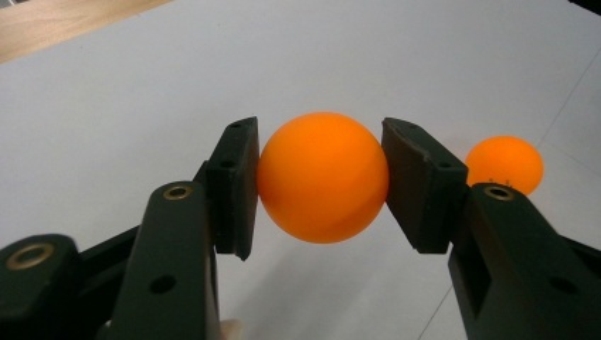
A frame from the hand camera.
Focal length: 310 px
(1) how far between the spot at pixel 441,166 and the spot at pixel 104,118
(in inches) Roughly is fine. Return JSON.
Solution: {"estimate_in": 8}
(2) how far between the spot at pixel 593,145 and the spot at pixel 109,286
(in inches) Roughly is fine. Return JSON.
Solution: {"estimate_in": 13}
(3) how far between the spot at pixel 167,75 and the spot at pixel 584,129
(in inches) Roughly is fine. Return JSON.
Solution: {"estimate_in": 13}
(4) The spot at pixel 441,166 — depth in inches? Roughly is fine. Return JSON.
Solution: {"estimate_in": 3}
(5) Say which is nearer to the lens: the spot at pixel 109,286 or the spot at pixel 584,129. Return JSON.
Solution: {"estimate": "spot at pixel 109,286"}
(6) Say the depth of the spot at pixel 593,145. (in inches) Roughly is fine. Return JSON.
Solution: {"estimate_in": 9}
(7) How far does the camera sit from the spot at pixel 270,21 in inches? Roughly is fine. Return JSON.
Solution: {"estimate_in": 11}
